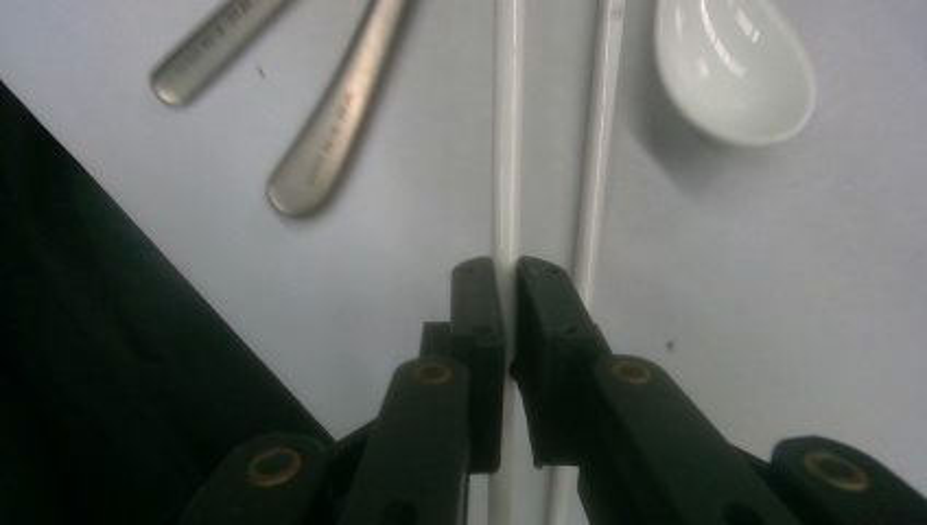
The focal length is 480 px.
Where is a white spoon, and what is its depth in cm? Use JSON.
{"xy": [735, 68], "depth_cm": 13.4}
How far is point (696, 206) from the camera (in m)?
0.150
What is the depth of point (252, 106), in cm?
14.1
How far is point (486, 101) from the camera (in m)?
0.145
